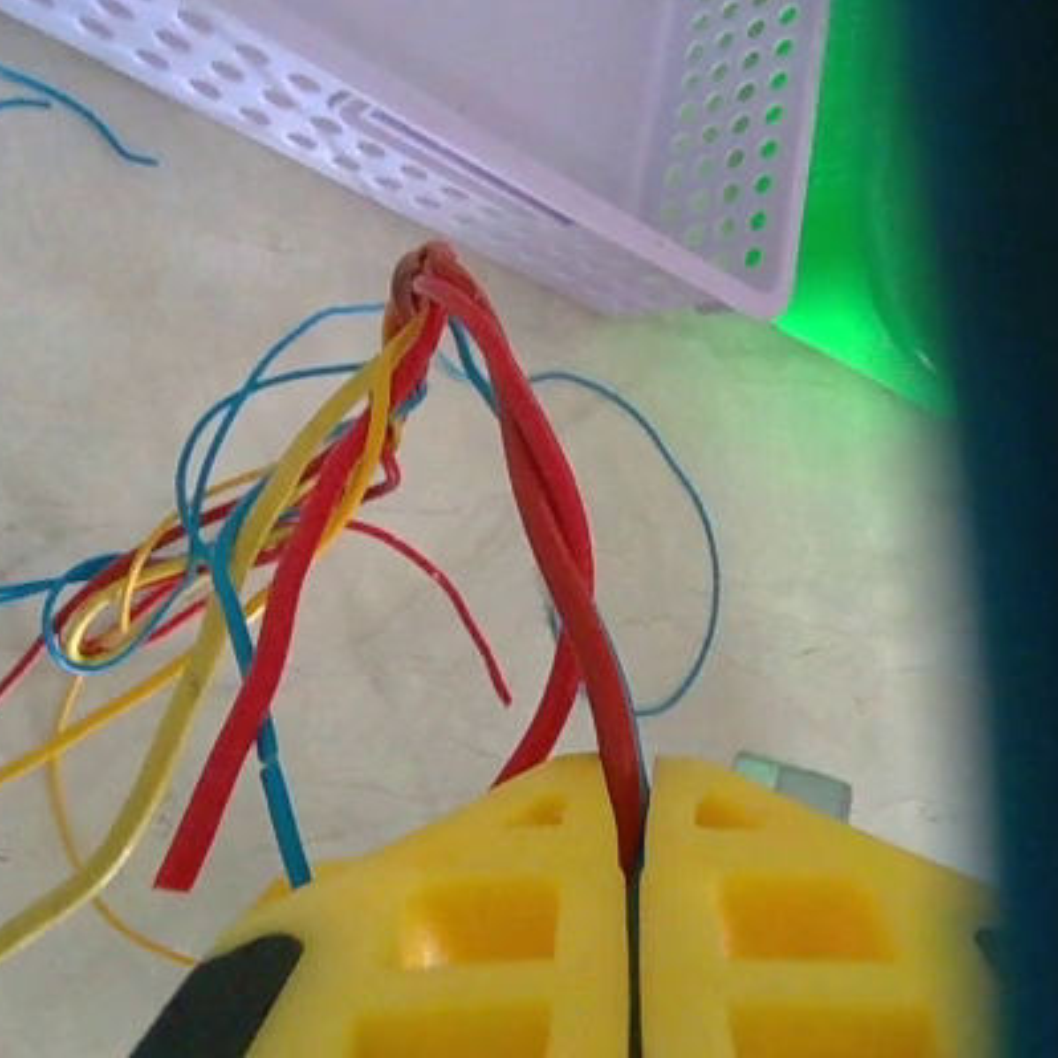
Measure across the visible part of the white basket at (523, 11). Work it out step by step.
Real size ≈ 25.6 cm
Edge pixels: (33, 25), (820, 52)
Size in the image = √((820 − 33)² + (52 − 25)²) = 787 px
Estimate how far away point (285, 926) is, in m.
0.06
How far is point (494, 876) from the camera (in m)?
0.07
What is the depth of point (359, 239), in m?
0.34
